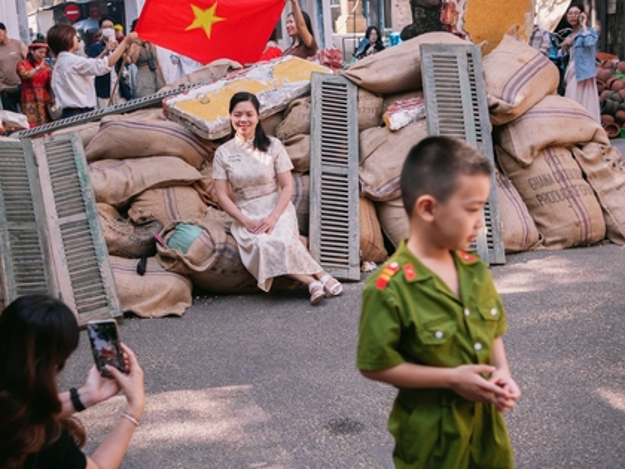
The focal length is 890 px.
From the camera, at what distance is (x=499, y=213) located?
254 inches

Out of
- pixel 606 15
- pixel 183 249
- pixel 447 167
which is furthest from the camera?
pixel 606 15

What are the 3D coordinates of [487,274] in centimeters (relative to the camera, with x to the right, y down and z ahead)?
(45, 10, 233)

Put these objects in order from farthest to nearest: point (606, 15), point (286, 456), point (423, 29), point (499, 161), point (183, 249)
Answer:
point (606, 15), point (423, 29), point (499, 161), point (183, 249), point (286, 456)

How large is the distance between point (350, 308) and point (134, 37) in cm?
327

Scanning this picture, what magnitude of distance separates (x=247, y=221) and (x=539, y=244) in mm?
2224

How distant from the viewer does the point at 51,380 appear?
2127 mm

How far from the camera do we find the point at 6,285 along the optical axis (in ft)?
18.0

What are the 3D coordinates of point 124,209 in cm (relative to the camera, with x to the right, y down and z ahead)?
(-136, -18, 640)

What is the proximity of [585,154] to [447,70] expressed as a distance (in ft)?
3.95

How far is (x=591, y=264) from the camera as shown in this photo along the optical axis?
20.1 ft

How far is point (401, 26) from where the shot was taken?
31263mm

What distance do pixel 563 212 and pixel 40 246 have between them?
145 inches

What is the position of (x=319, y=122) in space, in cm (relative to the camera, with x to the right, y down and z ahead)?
(5, -83, 668)

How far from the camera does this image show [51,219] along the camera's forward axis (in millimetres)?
5904

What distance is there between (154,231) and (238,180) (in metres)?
0.72

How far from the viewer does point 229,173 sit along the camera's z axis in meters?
5.92

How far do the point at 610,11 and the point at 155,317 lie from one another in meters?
16.5

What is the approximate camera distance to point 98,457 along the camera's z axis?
2.37 m

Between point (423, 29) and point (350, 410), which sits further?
point (423, 29)

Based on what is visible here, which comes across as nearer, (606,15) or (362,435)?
(362,435)

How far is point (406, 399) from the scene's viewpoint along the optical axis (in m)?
2.31

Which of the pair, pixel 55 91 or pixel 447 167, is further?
pixel 55 91
